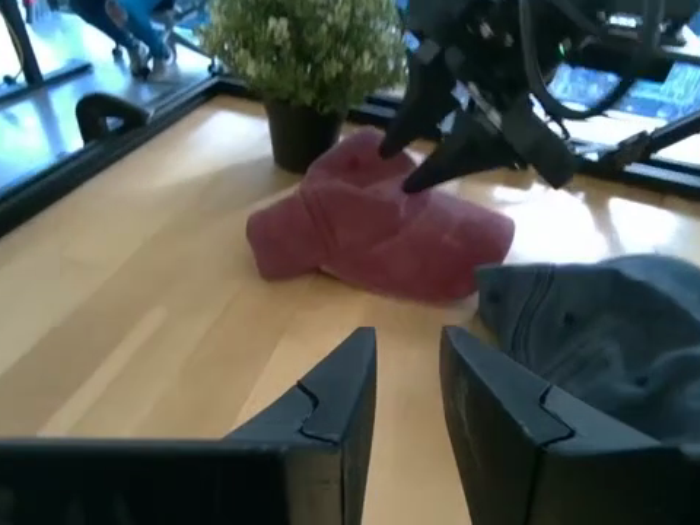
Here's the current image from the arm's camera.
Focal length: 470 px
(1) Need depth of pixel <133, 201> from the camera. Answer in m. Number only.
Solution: 0.447
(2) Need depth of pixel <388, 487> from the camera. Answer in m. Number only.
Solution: 0.261
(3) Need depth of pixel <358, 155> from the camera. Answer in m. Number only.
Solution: 0.390
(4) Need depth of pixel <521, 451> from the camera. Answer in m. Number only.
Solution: 0.062
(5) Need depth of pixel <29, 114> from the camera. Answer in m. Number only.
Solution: 2.480
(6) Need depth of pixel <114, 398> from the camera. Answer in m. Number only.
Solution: 0.288
